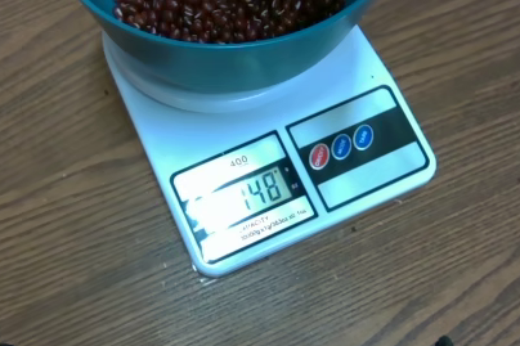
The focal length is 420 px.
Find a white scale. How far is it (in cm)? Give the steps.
Location: (277, 158)
Endpoints: (150, 161), (381, 62)
Apparent span = √((381 - 150)² + (161 - 62)²) = 251 px
True span ≈ 15.0 cm
Depth = focal length × true span / apparent span = 420 × 15.0 / 251 = 25.1 cm
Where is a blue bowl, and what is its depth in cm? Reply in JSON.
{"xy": [249, 66], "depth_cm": 18.0}
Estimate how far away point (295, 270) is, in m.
0.240
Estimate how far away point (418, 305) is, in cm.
23.2
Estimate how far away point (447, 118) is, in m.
0.263
